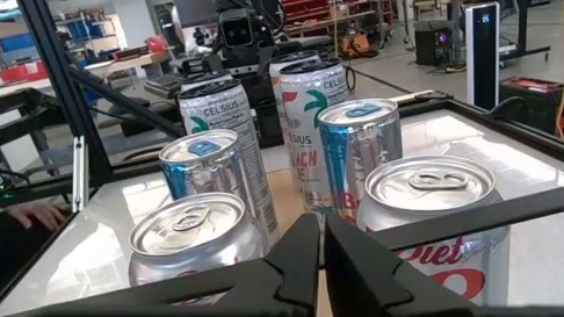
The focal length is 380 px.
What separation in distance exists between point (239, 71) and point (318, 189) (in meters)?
0.31

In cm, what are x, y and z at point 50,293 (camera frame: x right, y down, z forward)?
(-26.1, 15.2, 42.1)

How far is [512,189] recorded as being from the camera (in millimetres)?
454

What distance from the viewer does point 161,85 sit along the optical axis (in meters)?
1.33

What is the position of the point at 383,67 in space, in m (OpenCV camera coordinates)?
(1.311, -1.164, 4.841)

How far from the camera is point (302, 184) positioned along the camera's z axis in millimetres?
347

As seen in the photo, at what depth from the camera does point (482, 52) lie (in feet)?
7.28

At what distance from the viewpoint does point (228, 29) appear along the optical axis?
1.880 ft

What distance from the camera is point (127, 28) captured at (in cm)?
391.0

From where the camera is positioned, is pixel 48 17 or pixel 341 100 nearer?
pixel 341 100

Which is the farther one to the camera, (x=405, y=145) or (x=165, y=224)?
(x=405, y=145)

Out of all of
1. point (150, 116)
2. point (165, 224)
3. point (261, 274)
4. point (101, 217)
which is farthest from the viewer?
point (150, 116)

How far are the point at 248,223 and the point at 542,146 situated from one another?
52.3 centimetres

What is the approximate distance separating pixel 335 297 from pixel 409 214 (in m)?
0.08

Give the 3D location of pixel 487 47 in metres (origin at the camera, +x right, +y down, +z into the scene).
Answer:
(1.220, -0.659, 2.205)

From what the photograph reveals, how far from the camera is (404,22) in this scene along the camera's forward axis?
4678mm

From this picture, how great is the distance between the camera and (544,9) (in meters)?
4.95

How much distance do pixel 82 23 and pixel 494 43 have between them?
357.4 centimetres

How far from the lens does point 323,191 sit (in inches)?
13.52

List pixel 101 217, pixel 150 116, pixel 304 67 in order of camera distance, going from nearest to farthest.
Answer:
pixel 304 67
pixel 101 217
pixel 150 116

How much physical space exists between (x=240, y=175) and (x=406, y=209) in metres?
0.13

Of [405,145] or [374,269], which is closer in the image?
[374,269]

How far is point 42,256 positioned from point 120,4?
3.97 meters
